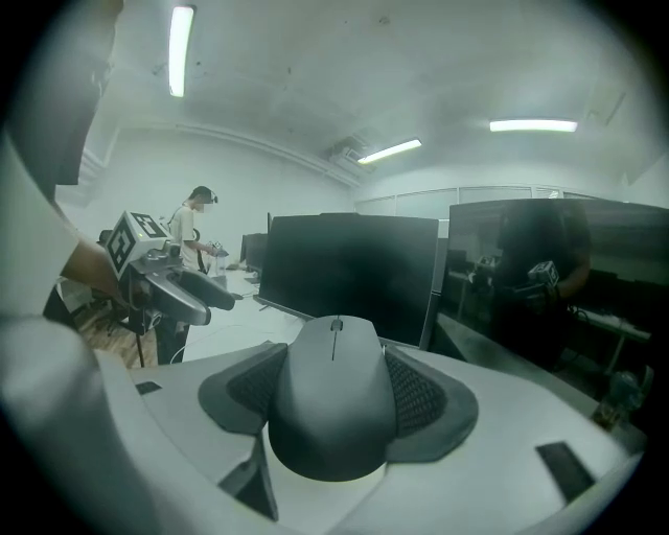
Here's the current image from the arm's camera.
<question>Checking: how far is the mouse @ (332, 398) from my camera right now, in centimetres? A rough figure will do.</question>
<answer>Approximately 7 centimetres.</answer>
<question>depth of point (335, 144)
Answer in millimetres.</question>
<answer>I'd say 2960 millimetres.</answer>
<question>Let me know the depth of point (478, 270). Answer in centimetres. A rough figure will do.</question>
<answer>It's about 24 centimetres away.</answer>
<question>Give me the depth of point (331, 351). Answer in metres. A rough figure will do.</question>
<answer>Somewhere near 0.10 metres.</answer>
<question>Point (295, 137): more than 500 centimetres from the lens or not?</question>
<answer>no</answer>
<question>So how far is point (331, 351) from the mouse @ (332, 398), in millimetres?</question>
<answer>Just about 32 millimetres.</answer>
